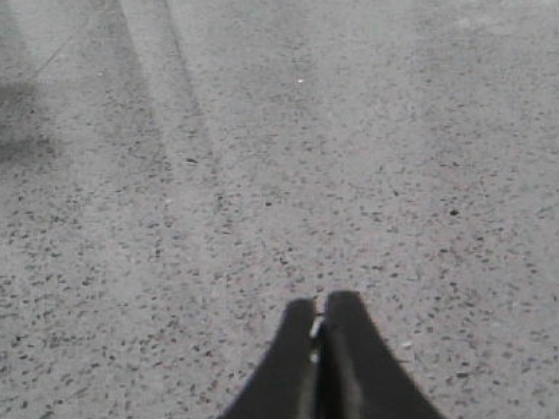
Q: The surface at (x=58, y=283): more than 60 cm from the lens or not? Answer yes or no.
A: no
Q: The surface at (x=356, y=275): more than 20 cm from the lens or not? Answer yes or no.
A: yes
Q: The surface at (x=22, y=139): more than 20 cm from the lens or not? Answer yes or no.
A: yes
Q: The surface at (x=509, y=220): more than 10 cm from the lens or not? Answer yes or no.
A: yes
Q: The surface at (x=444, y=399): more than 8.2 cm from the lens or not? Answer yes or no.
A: yes
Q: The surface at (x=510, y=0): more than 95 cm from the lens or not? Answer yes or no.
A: no
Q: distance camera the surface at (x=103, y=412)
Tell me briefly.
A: In camera coordinates, the surface at (x=103, y=412) has a depth of 21.1 cm.
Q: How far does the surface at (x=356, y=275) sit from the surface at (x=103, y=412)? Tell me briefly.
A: The real-world distance between the surface at (x=103, y=412) and the surface at (x=356, y=275) is approximately 9.1 cm.
